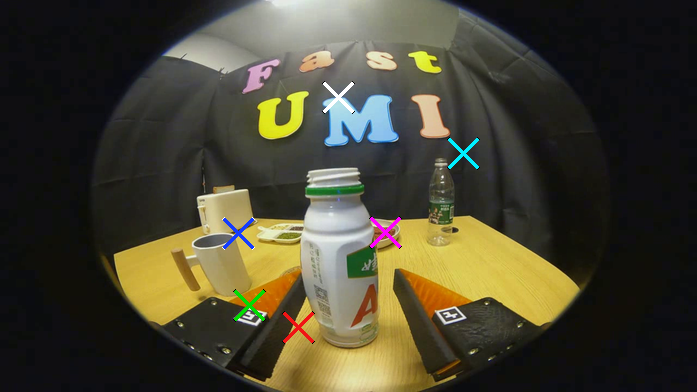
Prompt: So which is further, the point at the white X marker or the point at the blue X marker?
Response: The point at the white X marker.

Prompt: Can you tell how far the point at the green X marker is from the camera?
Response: 7.7 cm.

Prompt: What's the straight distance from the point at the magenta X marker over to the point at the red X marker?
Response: 35.9 cm.

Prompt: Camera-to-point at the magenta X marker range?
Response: 46.9 cm.

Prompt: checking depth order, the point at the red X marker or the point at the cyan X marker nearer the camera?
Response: The point at the red X marker.

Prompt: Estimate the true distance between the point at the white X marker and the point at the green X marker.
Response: 96.6 cm.

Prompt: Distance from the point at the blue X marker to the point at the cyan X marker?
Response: 105.5 cm.

